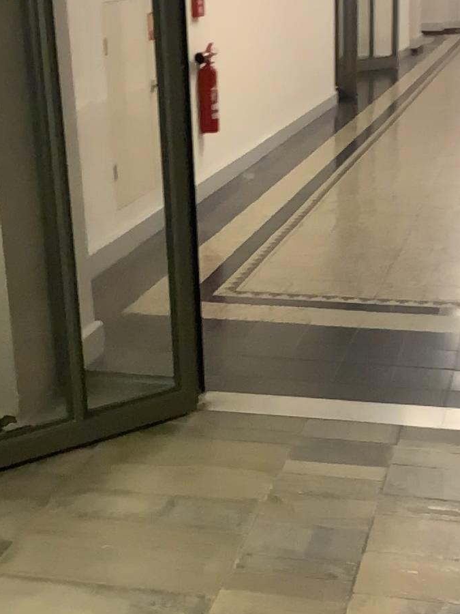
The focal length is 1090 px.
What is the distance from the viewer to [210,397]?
11.9 feet

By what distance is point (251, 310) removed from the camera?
4426 mm

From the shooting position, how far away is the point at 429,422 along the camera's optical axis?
11.1ft

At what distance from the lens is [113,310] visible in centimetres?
354

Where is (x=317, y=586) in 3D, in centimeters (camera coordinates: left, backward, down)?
(-21, -256, 65)

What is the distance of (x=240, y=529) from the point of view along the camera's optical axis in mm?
2828

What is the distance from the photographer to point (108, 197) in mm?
4449

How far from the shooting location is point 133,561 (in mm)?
2706

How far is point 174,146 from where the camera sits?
3.27m

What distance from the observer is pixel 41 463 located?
3.23m
